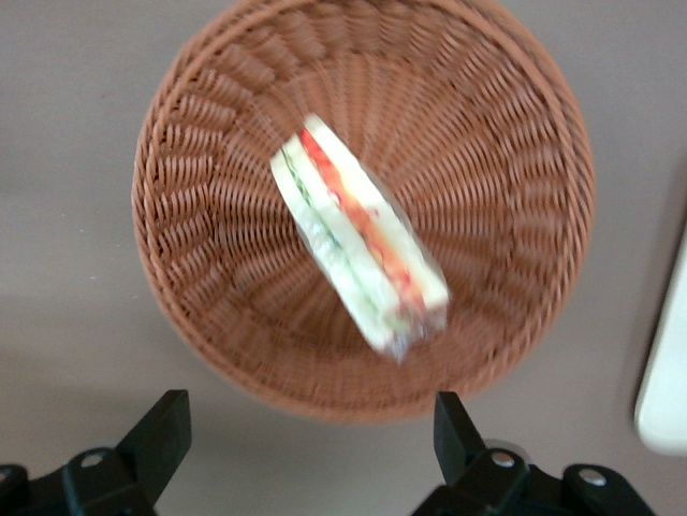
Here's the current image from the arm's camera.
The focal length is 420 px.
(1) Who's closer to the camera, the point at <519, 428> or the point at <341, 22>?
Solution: point at <341, 22>
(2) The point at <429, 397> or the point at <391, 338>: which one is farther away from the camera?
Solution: point at <429, 397>
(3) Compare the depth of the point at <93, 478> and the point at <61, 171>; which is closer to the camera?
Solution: point at <93, 478>
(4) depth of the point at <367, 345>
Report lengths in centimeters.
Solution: 33.8
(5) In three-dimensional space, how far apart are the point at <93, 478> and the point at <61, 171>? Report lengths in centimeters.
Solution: 28.9
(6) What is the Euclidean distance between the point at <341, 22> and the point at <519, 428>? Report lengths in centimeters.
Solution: 35.4
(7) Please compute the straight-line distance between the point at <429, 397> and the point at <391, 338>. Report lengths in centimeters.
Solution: 12.6
